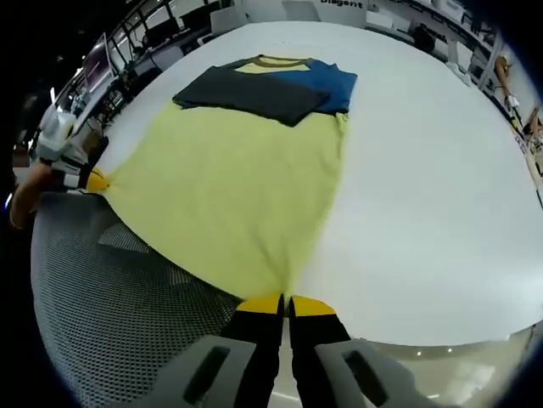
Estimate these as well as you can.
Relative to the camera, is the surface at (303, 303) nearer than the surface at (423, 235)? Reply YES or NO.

YES

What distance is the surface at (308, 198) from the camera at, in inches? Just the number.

6.7

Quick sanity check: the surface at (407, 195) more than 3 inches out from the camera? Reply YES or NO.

YES

